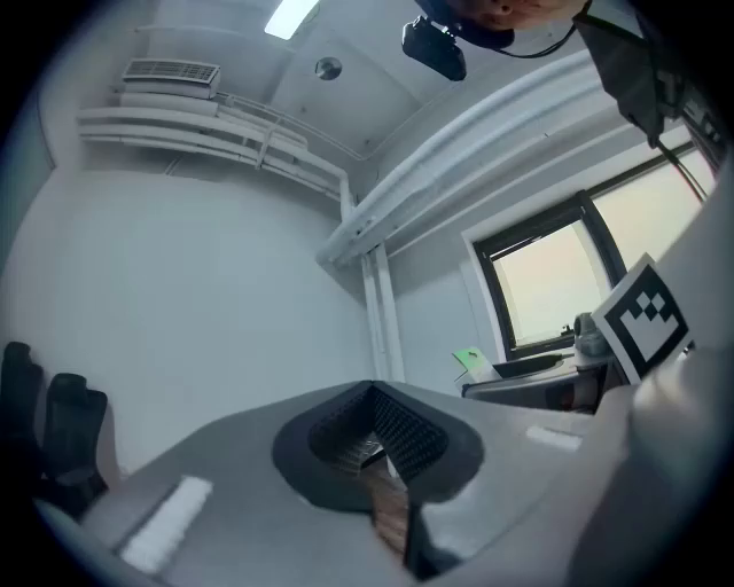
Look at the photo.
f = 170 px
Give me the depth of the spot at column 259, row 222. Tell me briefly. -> Looking through the camera, the spot at column 259, row 222 is about 50.1 inches away.
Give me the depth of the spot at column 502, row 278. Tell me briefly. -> Looking through the camera, the spot at column 502, row 278 is about 43.7 inches away.
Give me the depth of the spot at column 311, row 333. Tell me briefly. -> Looking through the camera, the spot at column 311, row 333 is about 51.5 inches away.
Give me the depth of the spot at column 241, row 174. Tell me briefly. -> Looking through the camera, the spot at column 241, row 174 is about 48.8 inches away.
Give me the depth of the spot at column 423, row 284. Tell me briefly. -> Looking through the camera, the spot at column 423, row 284 is about 50.0 inches away.
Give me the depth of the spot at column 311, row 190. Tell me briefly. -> Looking through the camera, the spot at column 311, row 190 is about 69.8 inches away.
